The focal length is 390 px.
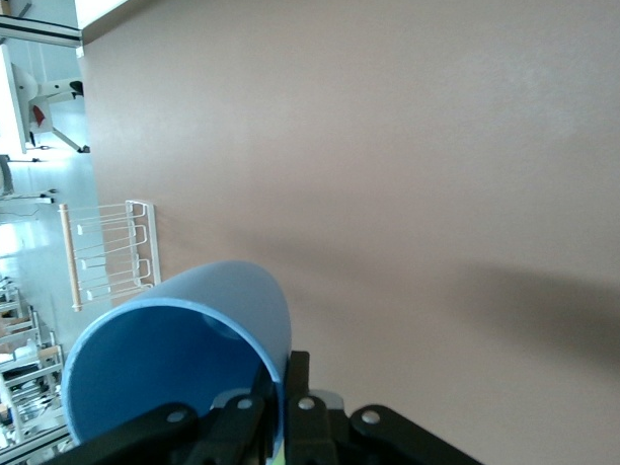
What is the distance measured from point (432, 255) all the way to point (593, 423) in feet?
0.690

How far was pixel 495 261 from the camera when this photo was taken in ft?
1.276

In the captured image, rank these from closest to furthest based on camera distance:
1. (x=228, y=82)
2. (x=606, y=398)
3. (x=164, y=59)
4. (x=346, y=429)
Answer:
1. (x=346, y=429)
2. (x=606, y=398)
3. (x=228, y=82)
4. (x=164, y=59)

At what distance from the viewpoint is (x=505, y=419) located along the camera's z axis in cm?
40.9

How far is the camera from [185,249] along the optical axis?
2.756ft

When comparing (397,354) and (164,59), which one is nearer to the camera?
(397,354)

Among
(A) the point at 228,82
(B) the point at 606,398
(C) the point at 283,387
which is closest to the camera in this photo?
(C) the point at 283,387

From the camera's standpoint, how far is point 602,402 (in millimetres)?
344

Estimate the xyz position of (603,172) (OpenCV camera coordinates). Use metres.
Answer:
(0.241, -0.049, 0.316)

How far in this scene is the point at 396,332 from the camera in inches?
19.26

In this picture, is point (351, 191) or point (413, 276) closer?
point (413, 276)

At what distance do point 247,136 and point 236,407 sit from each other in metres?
0.560

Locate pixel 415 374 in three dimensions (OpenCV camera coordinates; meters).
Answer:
(0.130, 0.174, 0.479)

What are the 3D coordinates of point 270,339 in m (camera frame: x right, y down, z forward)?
(-0.014, 0.039, 0.141)

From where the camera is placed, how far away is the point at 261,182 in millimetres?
623

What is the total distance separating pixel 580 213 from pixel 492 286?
0.106 m

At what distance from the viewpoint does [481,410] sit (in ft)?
1.396

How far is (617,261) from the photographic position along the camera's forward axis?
0.320m

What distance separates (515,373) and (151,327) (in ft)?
1.202

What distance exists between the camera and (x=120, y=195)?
1.051 meters

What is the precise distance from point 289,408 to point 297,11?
52.5cm

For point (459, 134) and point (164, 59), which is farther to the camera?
point (164, 59)

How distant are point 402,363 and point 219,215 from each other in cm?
41.9
